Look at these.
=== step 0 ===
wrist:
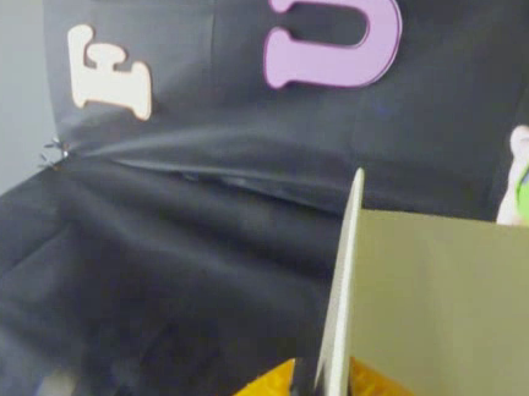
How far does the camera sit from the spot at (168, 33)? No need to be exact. About 31 inches.
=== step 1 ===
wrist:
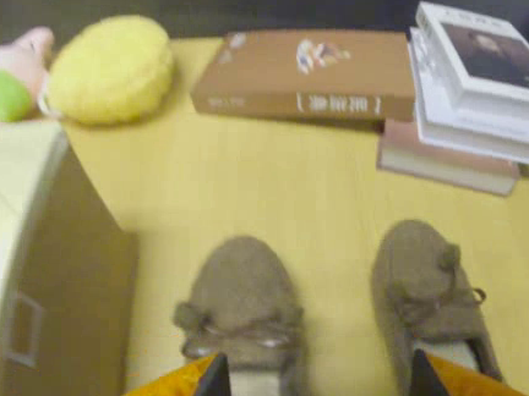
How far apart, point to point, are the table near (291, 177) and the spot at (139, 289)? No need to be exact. About 8 inches.
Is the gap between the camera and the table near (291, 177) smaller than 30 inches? Yes.
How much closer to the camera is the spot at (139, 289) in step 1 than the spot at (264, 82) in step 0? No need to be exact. 19 inches.
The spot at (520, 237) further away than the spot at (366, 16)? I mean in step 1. No.
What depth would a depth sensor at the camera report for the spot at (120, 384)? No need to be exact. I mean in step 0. About 20 inches.
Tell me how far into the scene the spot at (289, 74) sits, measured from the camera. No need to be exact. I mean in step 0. About 31 inches.
